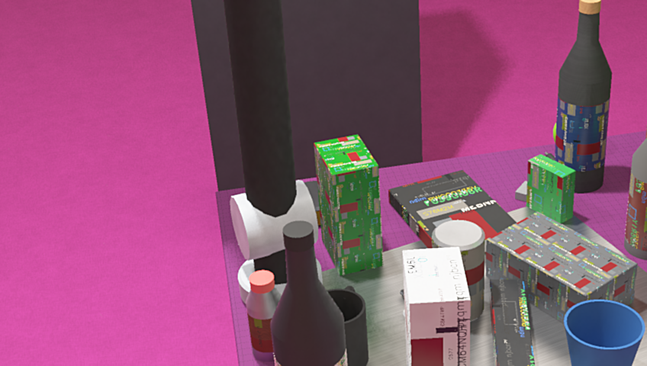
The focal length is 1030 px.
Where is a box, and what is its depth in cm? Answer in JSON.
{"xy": [550, 188], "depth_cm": 150.1}
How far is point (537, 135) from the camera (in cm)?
336.6
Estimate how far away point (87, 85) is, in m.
3.94
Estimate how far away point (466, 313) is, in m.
1.11
